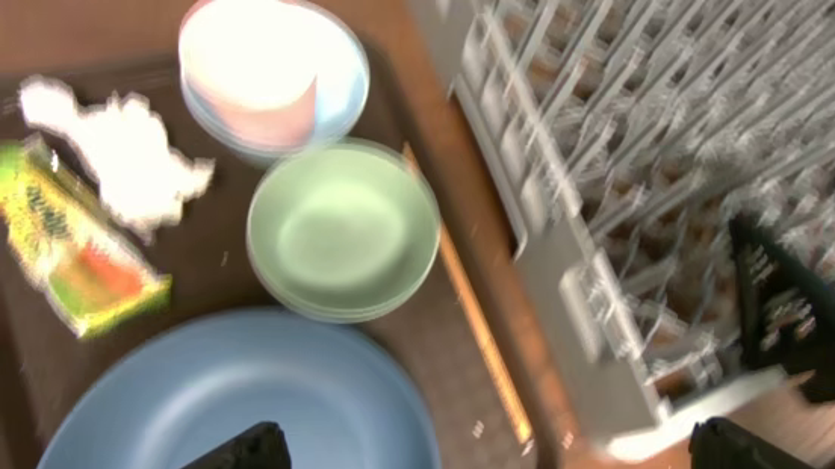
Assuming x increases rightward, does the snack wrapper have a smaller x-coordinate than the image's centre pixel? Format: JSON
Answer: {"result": "yes"}
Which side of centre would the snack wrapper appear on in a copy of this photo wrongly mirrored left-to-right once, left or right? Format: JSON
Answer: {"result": "right"}
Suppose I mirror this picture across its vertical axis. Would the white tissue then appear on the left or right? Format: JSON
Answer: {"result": "right"}
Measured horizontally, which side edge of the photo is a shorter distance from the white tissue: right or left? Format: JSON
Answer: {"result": "left"}
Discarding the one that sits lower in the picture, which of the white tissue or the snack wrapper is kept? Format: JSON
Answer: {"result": "the white tissue"}
